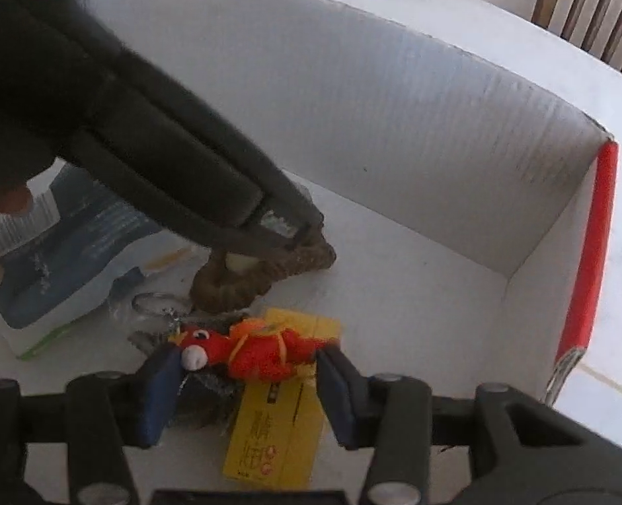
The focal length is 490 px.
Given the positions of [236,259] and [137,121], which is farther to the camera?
[236,259]

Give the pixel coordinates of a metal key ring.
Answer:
[155,302]

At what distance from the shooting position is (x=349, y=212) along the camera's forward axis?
258 millimetres

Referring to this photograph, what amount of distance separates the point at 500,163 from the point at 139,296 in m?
0.169

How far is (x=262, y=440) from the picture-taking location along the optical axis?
16.6 centimetres

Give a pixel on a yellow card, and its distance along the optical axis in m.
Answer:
(275, 437), 0.166 m

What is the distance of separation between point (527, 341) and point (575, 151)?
75 millimetres

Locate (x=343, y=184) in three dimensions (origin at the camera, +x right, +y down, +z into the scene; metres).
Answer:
(0.017, -0.035, 0.256)

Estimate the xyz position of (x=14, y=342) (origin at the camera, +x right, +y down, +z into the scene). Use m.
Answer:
(-0.123, 0.039, 0.177)

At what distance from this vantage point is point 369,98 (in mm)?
206

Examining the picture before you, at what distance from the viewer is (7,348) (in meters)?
0.200

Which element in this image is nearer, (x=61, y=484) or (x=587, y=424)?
(x=61, y=484)

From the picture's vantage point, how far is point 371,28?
0.591 feet

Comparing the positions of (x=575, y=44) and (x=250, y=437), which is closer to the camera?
(x=250, y=437)

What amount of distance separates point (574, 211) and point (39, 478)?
0.799 feet

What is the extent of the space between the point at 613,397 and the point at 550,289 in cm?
11.7

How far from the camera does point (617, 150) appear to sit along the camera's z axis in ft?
0.507

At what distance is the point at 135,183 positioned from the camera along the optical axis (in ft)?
0.261

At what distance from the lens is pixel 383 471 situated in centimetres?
6.6

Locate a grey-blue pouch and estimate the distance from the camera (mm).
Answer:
(77, 252), 186 mm
